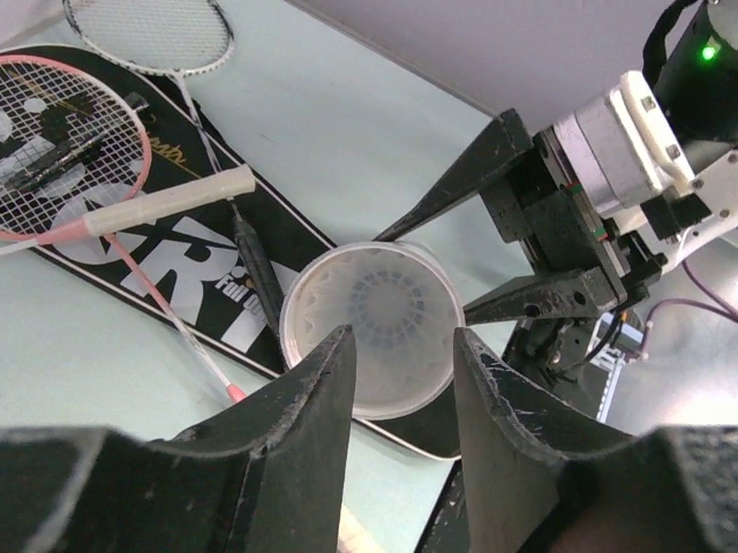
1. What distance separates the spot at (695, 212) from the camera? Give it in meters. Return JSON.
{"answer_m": 0.168}
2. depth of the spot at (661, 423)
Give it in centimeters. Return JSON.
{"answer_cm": 55.0}
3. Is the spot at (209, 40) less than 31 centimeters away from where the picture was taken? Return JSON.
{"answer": false}
